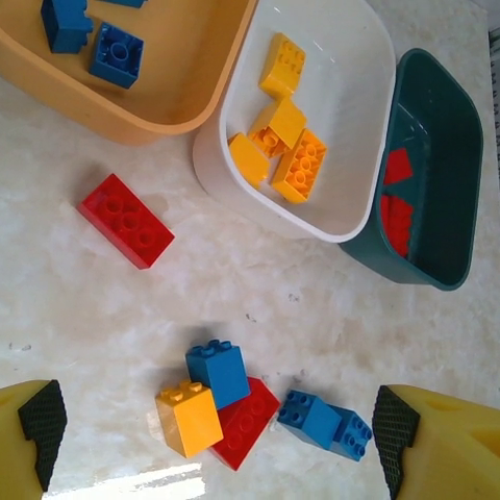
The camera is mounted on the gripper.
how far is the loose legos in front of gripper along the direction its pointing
16.1 cm
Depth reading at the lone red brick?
28.7 cm
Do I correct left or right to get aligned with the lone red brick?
Left
